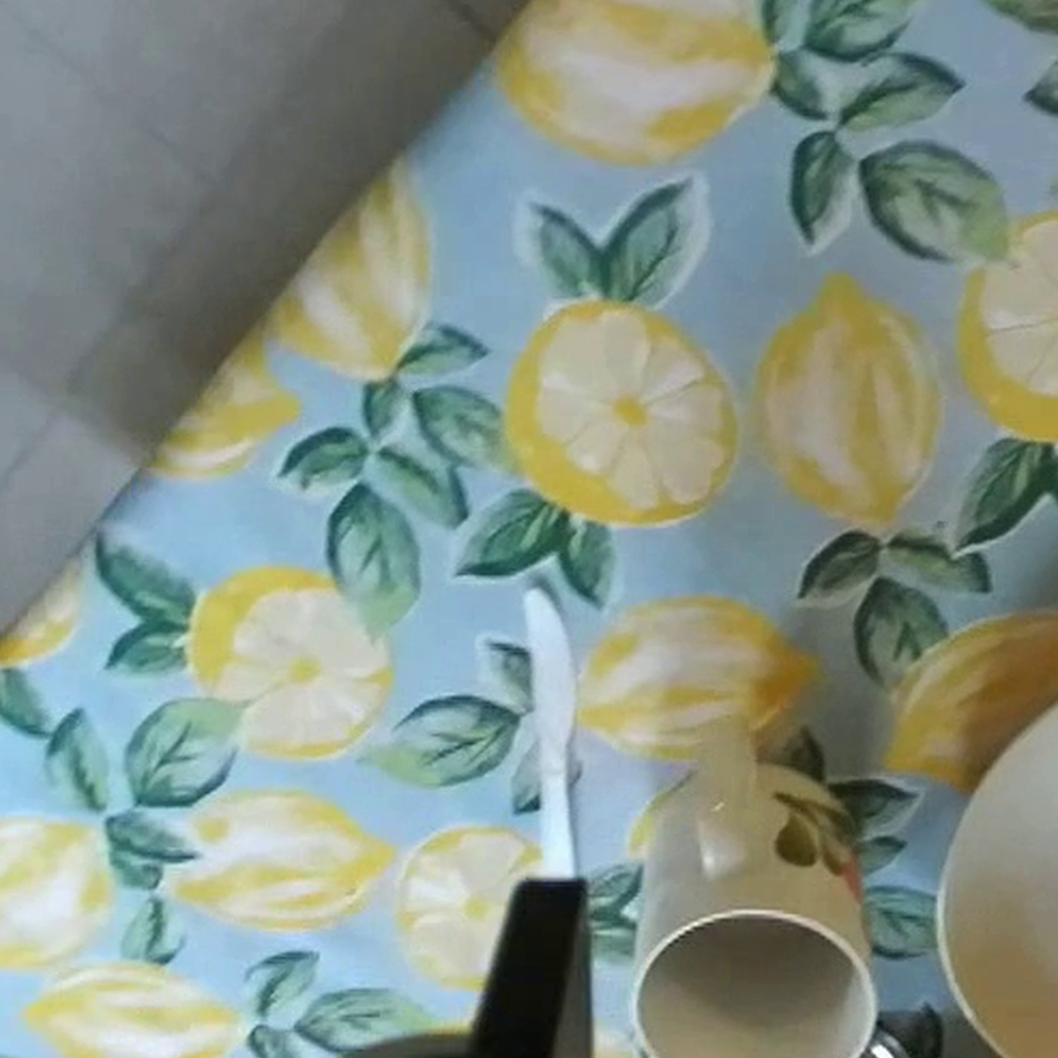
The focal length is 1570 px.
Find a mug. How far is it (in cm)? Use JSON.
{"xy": [758, 996], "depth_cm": 58.0}
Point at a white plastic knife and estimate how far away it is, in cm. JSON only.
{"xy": [548, 647], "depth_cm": 56.4}
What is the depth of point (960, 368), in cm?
51.5
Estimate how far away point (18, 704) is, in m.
0.58
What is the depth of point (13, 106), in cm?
117.5
